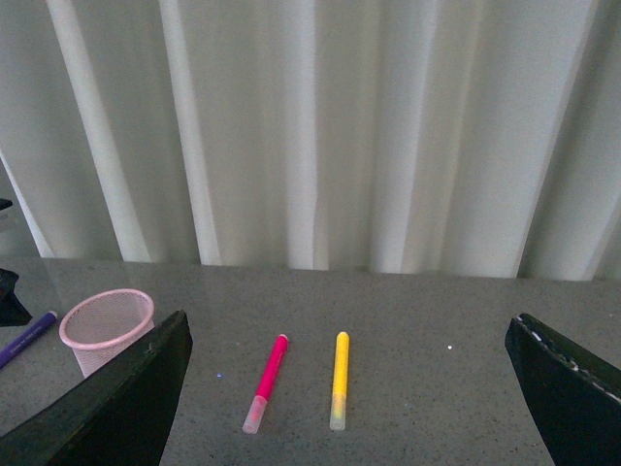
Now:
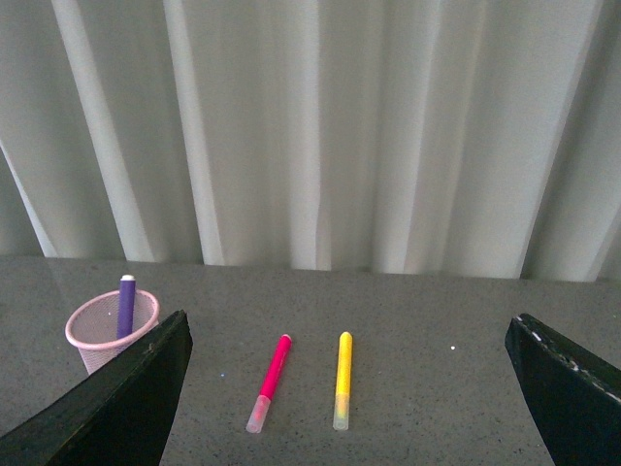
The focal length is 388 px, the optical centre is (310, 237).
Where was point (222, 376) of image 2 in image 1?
[219, 376]
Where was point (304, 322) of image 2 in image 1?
[301, 322]
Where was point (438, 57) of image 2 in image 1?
[434, 56]
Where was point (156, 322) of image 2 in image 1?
[152, 322]
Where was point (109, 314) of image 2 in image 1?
[104, 314]
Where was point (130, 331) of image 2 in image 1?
[125, 331]
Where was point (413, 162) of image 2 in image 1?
[410, 161]
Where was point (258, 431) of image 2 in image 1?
[254, 432]
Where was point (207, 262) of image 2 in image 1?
[204, 262]
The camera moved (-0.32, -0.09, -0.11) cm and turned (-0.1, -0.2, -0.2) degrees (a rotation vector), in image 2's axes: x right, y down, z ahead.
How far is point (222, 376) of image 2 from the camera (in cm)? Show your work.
Same point in image 1: (219, 376)
Lens distortion: small
Corrected for the turn = (219, 376) rotated by (0.1, 0.2, 0.2) degrees = (220, 375)
Disparity in x = 220 - 222 = -2 px, too small to triangulate
Depth by eye ≈ 45.3 cm
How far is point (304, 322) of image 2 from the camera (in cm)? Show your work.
Same point in image 1: (301, 322)
Lens distortion: small
Corrected for the turn = (301, 322) rotated by (0.1, 0.2, 0.2) degrees = (302, 321)
Disparity in x = 302 - 304 = -2 px, too small to triangulate
Depth by eye ≈ 53.6 cm
